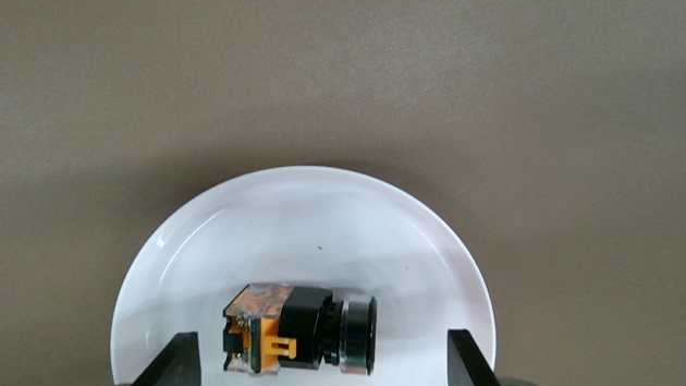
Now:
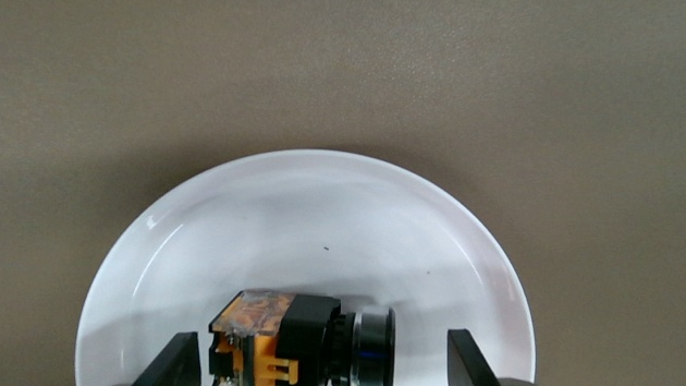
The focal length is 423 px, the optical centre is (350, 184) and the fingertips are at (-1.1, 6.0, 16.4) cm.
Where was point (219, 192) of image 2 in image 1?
[229, 201]
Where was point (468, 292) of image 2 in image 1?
[441, 285]
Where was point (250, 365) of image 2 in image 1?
[257, 343]
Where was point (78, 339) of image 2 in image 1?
[114, 323]
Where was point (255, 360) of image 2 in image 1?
[261, 339]
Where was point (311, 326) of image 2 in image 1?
[307, 311]
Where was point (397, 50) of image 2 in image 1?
[378, 81]
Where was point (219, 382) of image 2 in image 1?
[231, 358]
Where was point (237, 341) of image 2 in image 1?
[246, 324]
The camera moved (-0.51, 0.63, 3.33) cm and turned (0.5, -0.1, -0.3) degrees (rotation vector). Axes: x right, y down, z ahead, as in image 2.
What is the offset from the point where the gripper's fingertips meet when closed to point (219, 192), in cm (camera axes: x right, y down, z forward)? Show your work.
In image 1: (229, 201)
Lens distortion: small
Without the rotation = (229, 201) rotated by (-0.5, 0.1, 0.3) degrees = (230, 204)
Parallax in y = 204 - 192 = 12 px
Pixels from centre = 204 - 184 = 20 px
Depth = (focal length * move down - pixels from centre * move ahead) / parallax = (423 * 0.63 - 20 * 3.33) / 12 = (266.49 - 66.6) / 12 = 199.89 / 12 = 16.7 cm
Right of the camera = (x - centre x) * depth / focal length = (219 - 350) * 16.7 / 423 = -5.2 cm
Down from the camera = (y - centre y) * depth / focal length = (192 - 184) * 16.7 / 423 = 0.3 cm
Offset = (right, down, depth) - fingertips = (-5.2, 0.3, 16.7) - (-1.1, 6.0, 16.4) = (-4.1, -5.7, 0.3) cm
Between the fingers? no
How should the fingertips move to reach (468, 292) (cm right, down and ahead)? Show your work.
In image 1: (441, 285)
Lens distortion: small
Without the rotation = (441, 285) rotated by (-0.5, 0.1, 0.3) degrees = (441, 289)
Parallax in x = 441 - 468 = -27 px
Pixels from centre = 441 - 350 = 91 px
Depth = (focal length * move right - pixels from centre * move ahead) / parallax = (423 * (-0.51) - 91 * 3.33) / (-27) = (-215.73 - 303.03) / (-27) = -518.76 / (-27) = 19.2 cm
Right of the camera = (x - centre x) * depth / focal length = (468 - 350) * 19.2 / 423 = 5.4 cm
Down from the camera = (y - centre y) * depth / focal length = (292 - 184) * 19.2 / 423 = 4.9 cm
Offset = (right, down, depth) - fingertips = (5.4, 4.9, 19.2) - (-1.1, 6.0, 16.4) = (6.5, -1.1, 2.8) cm
Between the fingers? no
